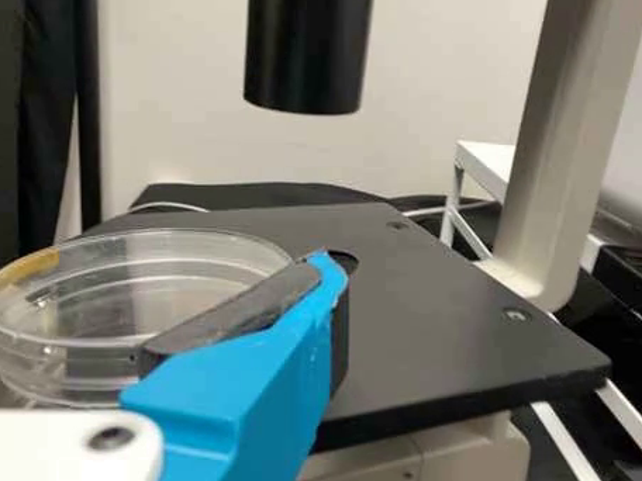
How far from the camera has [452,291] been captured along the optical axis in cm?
28.1

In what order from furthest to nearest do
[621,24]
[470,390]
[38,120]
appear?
1. [38,120]
2. [621,24]
3. [470,390]

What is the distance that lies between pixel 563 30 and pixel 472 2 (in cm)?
72.9

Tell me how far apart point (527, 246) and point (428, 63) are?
0.72 m

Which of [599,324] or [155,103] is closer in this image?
[599,324]

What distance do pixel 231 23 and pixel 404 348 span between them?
2.592 ft

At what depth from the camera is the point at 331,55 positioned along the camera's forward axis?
214 millimetres

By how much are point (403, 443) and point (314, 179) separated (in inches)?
30.78

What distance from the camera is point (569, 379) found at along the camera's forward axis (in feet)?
0.75

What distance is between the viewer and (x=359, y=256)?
305 mm

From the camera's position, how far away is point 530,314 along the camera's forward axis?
0.879 feet

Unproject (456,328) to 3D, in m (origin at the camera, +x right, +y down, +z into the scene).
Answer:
(0.053, 0.034, 0.250)

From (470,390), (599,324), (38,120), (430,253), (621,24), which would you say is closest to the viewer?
(470,390)

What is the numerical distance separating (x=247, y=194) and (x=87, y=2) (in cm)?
35.1

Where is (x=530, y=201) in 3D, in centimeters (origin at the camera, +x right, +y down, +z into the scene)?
(10.3, -1.9, 31.2)

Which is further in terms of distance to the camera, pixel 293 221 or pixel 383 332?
pixel 293 221

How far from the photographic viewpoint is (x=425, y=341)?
0.24 meters

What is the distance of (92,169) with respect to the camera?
95.1cm

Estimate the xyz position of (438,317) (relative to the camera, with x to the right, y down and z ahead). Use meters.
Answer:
(0.047, 0.031, 0.257)

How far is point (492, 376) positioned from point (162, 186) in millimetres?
840

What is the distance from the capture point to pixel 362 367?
217 millimetres

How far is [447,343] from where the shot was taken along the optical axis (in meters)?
0.24

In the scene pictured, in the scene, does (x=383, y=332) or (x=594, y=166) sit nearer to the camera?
(x=383, y=332)
